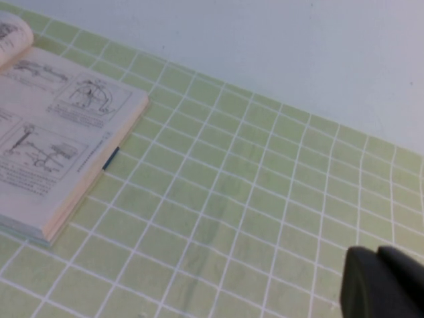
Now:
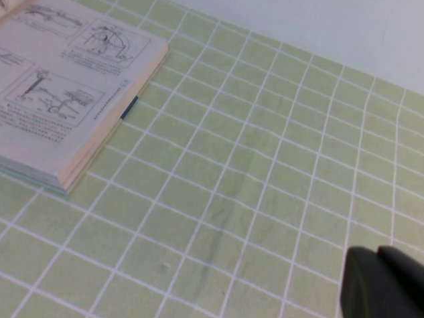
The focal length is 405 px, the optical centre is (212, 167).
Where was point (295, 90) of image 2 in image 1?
[266, 137]
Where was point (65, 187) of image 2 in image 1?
[48, 238]
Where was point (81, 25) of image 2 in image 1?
[66, 80]
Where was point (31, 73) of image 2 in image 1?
[18, 128]
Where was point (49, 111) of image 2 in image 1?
[35, 165]
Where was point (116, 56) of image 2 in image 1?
[100, 109]
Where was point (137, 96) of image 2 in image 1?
[118, 147]
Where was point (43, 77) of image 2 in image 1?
[30, 132]
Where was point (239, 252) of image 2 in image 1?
[212, 298]
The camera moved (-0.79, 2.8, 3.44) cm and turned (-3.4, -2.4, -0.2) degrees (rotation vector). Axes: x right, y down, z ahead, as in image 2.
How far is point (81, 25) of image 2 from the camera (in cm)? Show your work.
Same point in image 1: (66, 80)
Lens distortion: small
Corrected for the turn = (66, 80) rotated by (3.4, 2.4, 0.2) degrees = (83, 55)
Parallax in y = 55 - 25 = 30 px
Pixels from centre = 55 - 167 = -112 px
Depth = (focal length * move down - pixels from centre * move ahead) / parallax = (405 * 2.8 - (-112) * 3.44) / 30 = (1134 - (-385.28)) / 30 = 1519.28 / 30 = 50.6 cm
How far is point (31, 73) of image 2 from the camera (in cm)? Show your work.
Same point in image 1: (18, 128)
Lens distortion: small
Corrected for the turn = (18, 128) rotated by (3.4, 2.4, 0.2) degrees = (37, 104)
Parallax in y = 104 - 73 = 31 px
Pixels from centre = 104 - 167 = -63 px
Depth = (focal length * move down - pixels from centre * move ahead) / parallax = (405 * 2.8 - (-63) * 3.44) / 31 = (1134 - (-216.72)) / 31 = 1350.72 / 31 = 43.6 cm
